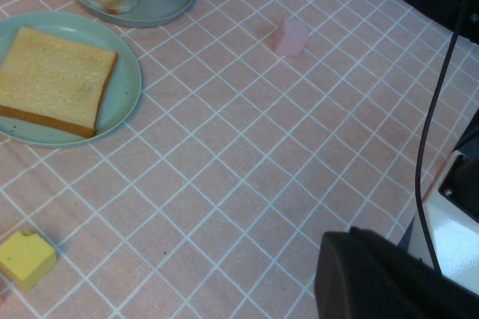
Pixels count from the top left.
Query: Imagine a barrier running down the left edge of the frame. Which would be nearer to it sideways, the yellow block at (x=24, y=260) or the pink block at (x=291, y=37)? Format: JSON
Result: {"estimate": "the yellow block"}
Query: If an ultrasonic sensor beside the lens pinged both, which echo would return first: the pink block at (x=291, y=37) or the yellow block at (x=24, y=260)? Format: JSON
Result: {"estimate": "the yellow block"}
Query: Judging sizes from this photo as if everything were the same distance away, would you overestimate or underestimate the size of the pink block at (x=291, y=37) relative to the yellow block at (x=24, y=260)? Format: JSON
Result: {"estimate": "underestimate"}
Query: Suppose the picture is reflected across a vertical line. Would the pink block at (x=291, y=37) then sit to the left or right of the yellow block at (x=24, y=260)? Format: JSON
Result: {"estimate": "left"}
